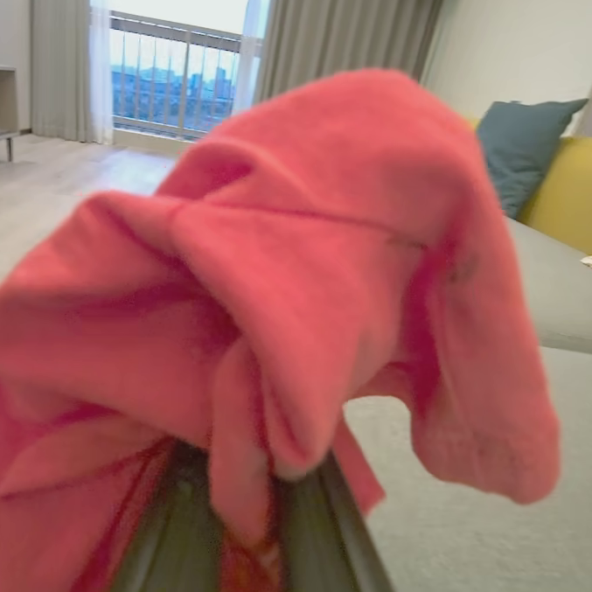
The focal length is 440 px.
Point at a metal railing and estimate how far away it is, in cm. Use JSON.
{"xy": [174, 66], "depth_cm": 365.5}
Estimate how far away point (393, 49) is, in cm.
358.5
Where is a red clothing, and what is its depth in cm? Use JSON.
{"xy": [271, 292], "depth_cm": 6.9}
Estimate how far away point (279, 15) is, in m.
3.460
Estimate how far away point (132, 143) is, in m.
3.668
